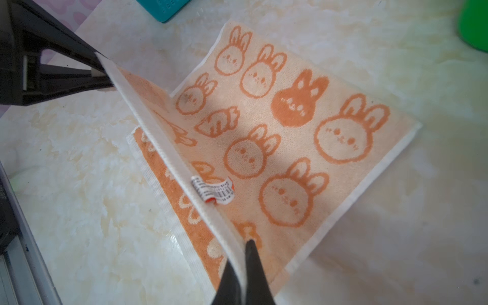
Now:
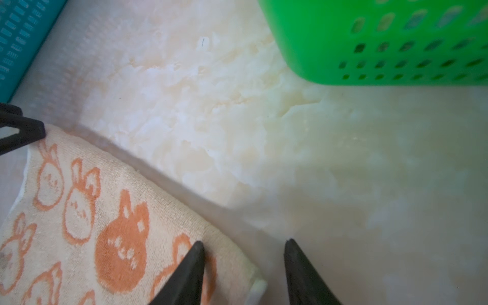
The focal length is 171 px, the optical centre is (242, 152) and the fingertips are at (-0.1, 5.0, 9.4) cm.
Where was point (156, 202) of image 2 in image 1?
[336, 77]
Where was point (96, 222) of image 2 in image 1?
[275, 85]
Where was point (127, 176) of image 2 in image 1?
[309, 62]
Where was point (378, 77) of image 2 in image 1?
out of view
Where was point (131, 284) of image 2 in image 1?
[300, 123]
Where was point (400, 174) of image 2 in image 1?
out of view
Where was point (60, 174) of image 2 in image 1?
[241, 55]
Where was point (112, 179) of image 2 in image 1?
[295, 62]
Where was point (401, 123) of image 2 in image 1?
out of view
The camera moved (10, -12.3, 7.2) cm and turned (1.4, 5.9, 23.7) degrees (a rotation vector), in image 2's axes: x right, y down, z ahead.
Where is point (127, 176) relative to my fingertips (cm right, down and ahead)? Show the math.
In image 1: (309, 62)
Lens distortion: small
With the camera's turn undone = (309, 62) rotated by (-1.4, -5.9, -23.7) degrees = (250, 54)
Parallax in x = 250 - 127 = 123 px
Pixels from centre = 250 - 242 = 8 px
Depth = (focal length * move right - pixels from centre * move ahead) / parallax = (171 * 10 - 8 * 7.2) / 123 = (1710 - 57.6) / 123 = 1652.4 / 123 = 13.4 cm
Right of the camera ≈ -9.0 cm
Down from the camera ≈ 1.7 cm
Offset = (right, down, depth) - fingertips = (-9.0, 1.7, 13.4) - (-0.1, 5.0, 9.4) = (-8.9, -3.3, 4.0) cm
Is that point where the fingertips would close? no
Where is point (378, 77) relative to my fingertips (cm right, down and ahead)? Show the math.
In image 1: out of view, so can't triangulate
Depth ≈ 8.6 cm
Right of the camera ≈ 6.9 cm
Down from the camera ≈ -3.6 cm
Offset = (right, down, depth) - fingertips = (6.9, -3.6, 8.6) - (-0.1, 5.0, 9.4) = (7.0, -8.6, -0.8) cm
Is that point where the fingertips would close? no
